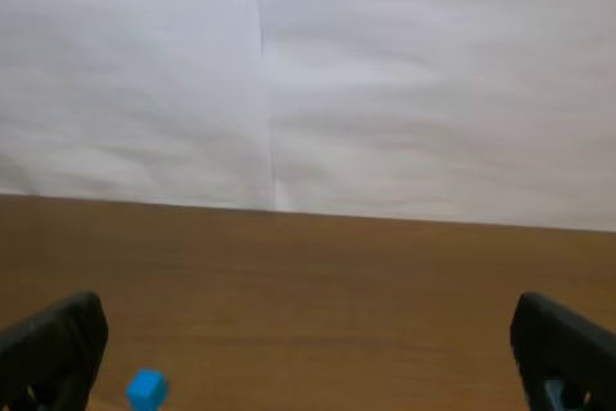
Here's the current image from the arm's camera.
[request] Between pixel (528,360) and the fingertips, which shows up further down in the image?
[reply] pixel (528,360)
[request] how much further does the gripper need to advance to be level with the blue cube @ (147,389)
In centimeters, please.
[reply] ~19 cm
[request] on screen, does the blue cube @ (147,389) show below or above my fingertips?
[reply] below
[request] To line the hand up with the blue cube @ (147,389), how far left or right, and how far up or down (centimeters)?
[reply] left by 16 cm / down by 30 cm
